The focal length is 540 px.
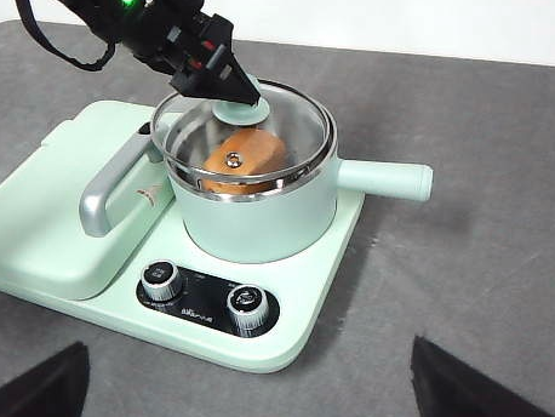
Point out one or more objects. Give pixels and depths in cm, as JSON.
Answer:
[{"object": "potato", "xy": [247, 156], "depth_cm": 47.6}]

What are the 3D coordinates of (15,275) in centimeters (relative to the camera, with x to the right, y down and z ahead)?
(-24.2, 6.2, 49.2)

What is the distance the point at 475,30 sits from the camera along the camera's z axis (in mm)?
786

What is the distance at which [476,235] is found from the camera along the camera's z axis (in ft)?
1.871

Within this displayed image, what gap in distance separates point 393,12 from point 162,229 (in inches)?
19.32

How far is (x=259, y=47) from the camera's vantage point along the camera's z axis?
2.923 feet

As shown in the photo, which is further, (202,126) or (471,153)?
(471,153)

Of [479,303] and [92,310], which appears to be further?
[479,303]

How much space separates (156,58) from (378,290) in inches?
11.63

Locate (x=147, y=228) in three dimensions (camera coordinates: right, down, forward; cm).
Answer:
(-12.8, 2.0, 53.2)

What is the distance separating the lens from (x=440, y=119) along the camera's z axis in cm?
71.4

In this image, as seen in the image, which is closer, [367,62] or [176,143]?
[176,143]

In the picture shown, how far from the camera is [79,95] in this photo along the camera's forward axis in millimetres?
845

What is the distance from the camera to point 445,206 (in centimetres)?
60.4

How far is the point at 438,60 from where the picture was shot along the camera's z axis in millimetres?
812

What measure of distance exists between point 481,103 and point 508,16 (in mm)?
132

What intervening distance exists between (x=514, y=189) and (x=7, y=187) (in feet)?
1.771

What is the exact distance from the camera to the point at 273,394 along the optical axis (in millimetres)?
463
